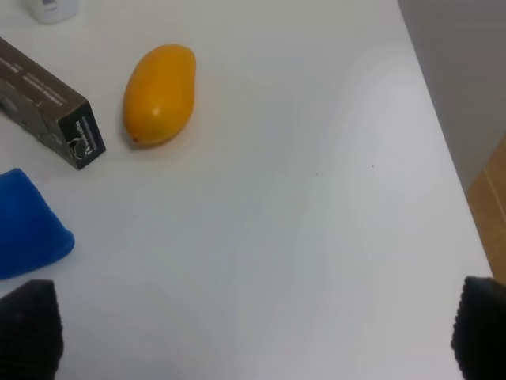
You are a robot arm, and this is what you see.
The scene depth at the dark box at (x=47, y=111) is 0.406 metres.
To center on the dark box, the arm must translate left.
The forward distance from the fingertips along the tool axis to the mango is 0.341 metres.
